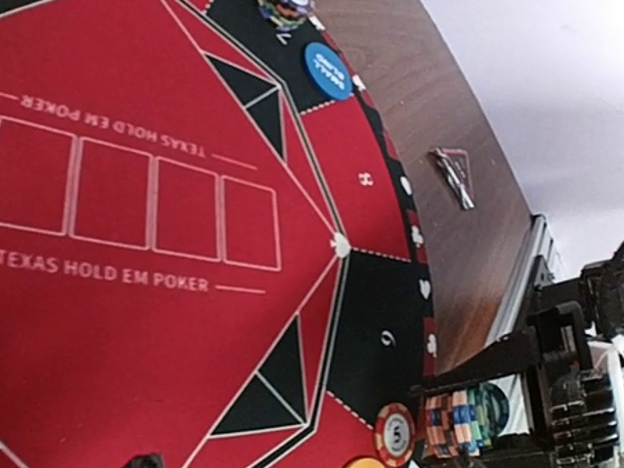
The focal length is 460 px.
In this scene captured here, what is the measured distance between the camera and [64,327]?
0.499 ft

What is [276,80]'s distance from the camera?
0.285m

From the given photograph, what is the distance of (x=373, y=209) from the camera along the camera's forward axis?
0.319 metres

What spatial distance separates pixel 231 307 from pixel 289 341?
3.8cm

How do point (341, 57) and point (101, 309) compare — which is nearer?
point (101, 309)

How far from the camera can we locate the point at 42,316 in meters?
0.147

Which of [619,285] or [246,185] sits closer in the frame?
[246,185]

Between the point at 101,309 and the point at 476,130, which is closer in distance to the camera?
the point at 101,309

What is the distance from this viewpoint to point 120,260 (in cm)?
17.7

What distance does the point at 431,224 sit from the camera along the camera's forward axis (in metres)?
0.378

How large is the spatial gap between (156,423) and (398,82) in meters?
0.366

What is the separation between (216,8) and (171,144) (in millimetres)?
111

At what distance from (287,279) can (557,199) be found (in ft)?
1.818

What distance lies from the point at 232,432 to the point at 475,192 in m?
0.381

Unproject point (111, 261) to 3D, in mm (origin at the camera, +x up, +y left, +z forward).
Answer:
(-11, 80, 174)

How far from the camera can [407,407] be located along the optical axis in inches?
11.09

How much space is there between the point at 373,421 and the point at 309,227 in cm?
12.0

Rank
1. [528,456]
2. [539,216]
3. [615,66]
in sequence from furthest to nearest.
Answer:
[539,216]
[615,66]
[528,456]

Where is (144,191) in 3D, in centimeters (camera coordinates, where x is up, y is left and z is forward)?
(1.9, 7.4, 19.5)

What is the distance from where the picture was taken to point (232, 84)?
0.835 feet

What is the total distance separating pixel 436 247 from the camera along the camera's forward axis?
1.225 ft

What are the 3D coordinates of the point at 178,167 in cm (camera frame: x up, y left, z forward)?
(3.1, 6.3, 21.2)

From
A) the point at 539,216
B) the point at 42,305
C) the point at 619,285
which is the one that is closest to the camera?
the point at 42,305
